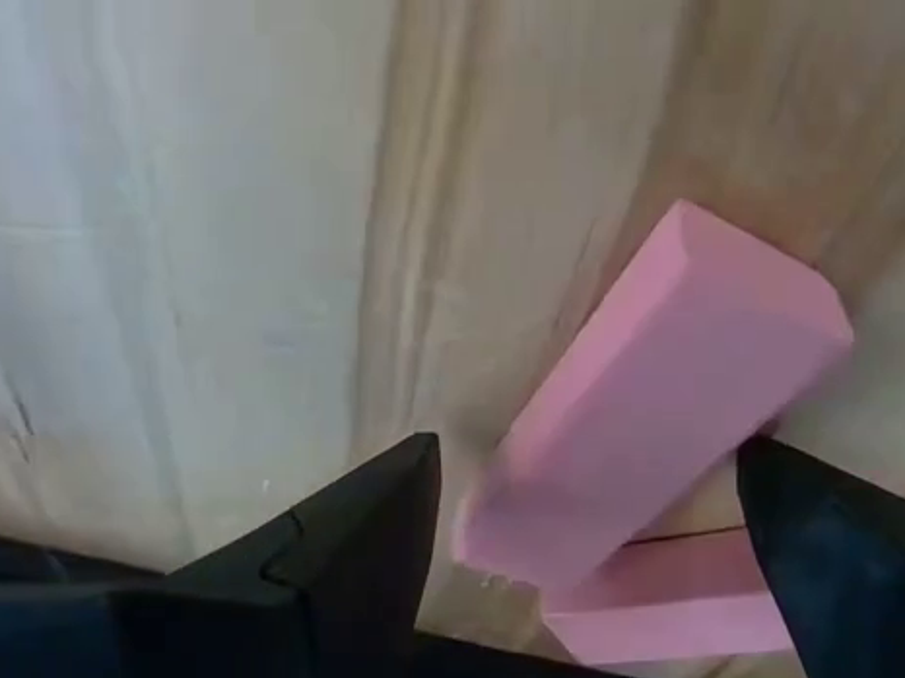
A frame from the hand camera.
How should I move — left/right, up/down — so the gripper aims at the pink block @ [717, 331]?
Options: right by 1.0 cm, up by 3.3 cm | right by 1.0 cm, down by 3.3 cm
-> right by 1.0 cm, up by 3.3 cm
